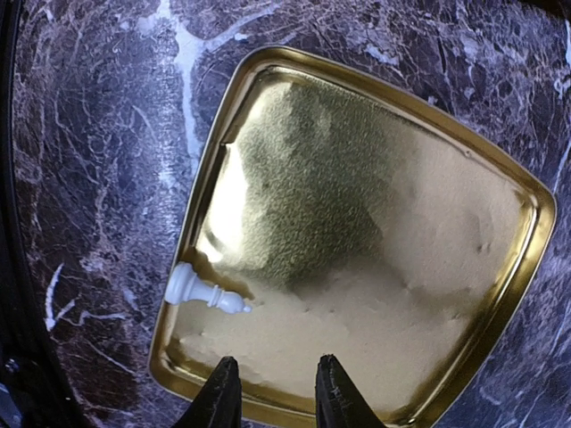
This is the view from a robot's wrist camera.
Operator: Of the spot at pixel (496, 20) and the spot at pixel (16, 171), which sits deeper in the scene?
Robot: spot at pixel (16, 171)
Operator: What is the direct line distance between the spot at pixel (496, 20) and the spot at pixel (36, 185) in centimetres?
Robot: 26.0
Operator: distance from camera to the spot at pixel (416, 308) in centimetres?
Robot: 14.0
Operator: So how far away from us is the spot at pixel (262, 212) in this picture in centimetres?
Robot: 13.0
